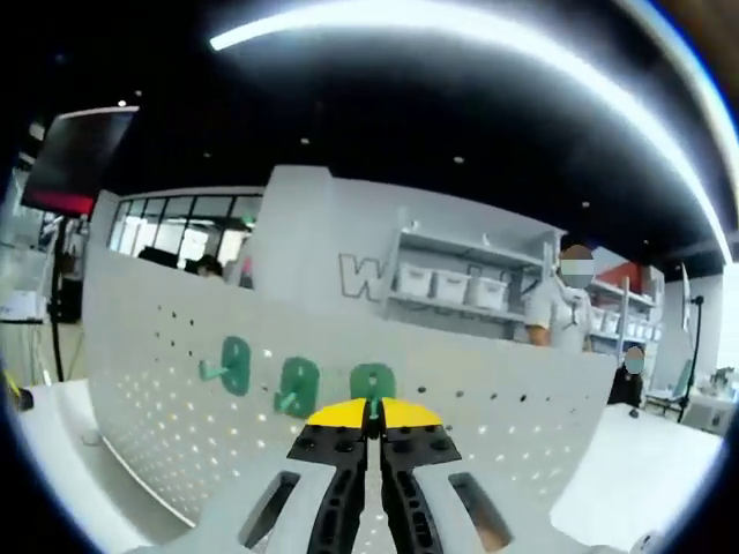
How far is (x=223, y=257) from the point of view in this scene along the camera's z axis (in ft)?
10.932

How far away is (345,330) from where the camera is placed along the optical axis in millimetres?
147

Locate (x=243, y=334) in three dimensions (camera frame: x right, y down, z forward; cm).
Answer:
(-9.1, 3.4, 15.1)

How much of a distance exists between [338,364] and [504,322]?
2.651m

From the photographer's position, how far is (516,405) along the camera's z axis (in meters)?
0.135

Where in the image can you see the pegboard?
[149, 381]

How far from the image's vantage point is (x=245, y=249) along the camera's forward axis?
8.198ft

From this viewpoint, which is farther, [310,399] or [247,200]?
[247,200]

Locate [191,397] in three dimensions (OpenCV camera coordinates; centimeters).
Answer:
(-15.6, 9.6, 15.0)

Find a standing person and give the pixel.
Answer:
(564, 309)

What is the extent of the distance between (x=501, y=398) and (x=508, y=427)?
0.027 metres

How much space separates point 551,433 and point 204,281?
0.985ft

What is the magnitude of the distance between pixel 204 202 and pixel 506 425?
191.75 inches

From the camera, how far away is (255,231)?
103.71 inches

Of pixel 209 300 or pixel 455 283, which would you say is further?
pixel 455 283

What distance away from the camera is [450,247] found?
2225 millimetres

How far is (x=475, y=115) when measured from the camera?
5.436 feet

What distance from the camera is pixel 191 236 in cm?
342.9
